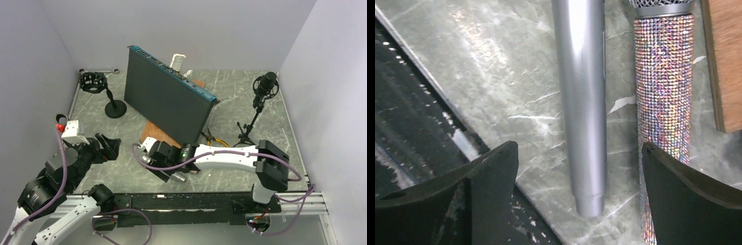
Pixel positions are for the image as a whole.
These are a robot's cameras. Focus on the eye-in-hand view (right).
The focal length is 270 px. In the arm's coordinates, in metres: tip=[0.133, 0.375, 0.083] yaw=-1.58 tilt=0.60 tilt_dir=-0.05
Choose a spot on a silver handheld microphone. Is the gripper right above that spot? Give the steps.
Silver handheld microphone: pixel (581, 83)
Where the gripper would land: (579, 124)
Error right in the image ≈ 0.002 m
Error up in the image ≈ 0.029 m
Image right, in the arm's axes = (cos(yaw), sin(yaw)) = (cos(-1.58), sin(-1.58)) = (-0.009, -1.000)
Image up, in the arm's axes = (-sin(yaw), cos(yaw)) = (1.000, -0.009)
Move = error right × image right + error up × image up = 0.002 × (-0.009, -1.000) + 0.029 × (1.000, -0.009) = (0.029, -0.002) m
Target = tip + move = (0.133, 0.375) + (0.029, -0.002) = (0.162, 0.373) m
Length of the move = √(0.029² + (-0.002)²) = 0.029 m
Lined up (within 0.02 m)? 0.029 ≥ 0.02, so no
